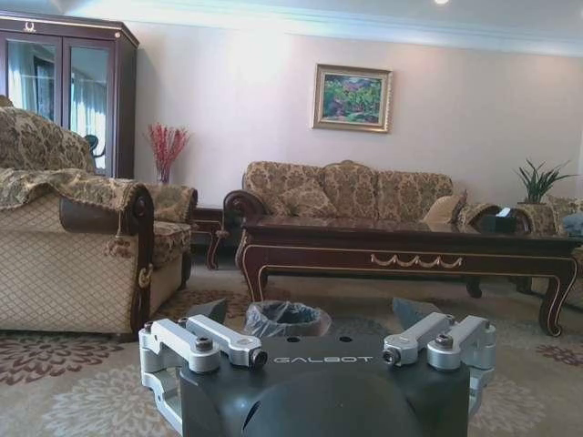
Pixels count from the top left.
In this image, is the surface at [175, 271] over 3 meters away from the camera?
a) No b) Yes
a) No

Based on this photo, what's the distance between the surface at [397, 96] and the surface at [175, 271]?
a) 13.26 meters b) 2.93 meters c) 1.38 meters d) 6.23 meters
b) 2.93 meters

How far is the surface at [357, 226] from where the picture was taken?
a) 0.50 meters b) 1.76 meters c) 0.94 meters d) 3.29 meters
b) 1.76 meters

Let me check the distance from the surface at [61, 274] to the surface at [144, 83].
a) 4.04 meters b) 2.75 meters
b) 2.75 meters

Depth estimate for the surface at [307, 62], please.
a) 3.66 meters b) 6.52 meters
a) 3.66 meters

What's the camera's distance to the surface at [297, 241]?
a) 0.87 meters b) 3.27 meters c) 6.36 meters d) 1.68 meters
d) 1.68 meters

